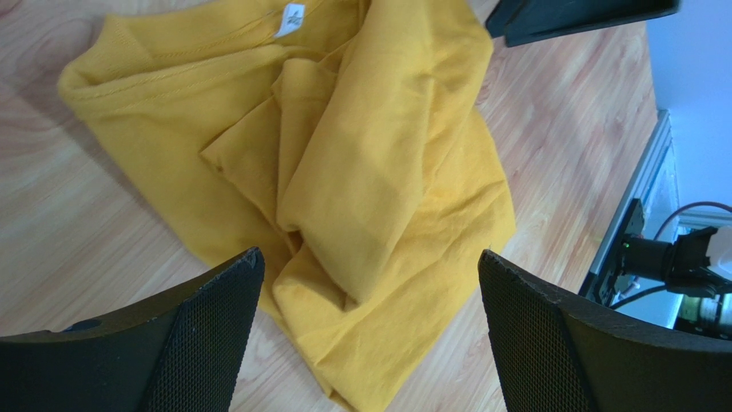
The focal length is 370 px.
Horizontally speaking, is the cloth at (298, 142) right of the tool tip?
no
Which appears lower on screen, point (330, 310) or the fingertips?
Point (330, 310).
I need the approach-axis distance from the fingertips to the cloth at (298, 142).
75 mm.
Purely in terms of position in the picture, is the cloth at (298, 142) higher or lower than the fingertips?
Higher.
